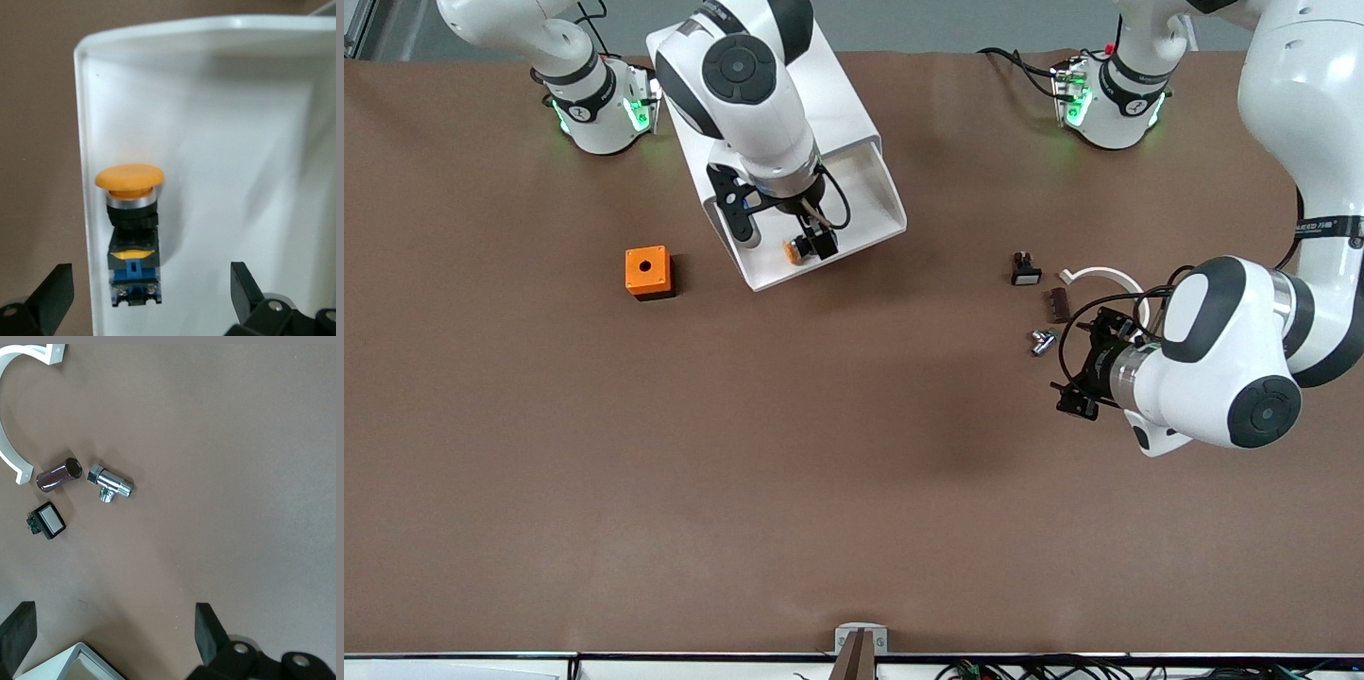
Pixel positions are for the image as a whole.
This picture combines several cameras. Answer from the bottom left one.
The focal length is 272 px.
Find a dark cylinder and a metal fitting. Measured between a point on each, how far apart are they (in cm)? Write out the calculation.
Dark cylinder: pixel (58, 475), depth ≈ 35.6 cm
Metal fitting: pixel (111, 483), depth ≈ 34.2 cm
Offset across the image ≈ 7.2 cm
Depth offset = 35.6 - 34.2 = 1.4 cm
Total distance = √(offset across the image² + depth offset²) = √(7.2² + 1.4²) = 7.3 cm
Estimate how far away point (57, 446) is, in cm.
36.7
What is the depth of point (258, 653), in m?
0.10
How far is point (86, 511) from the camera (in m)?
0.40
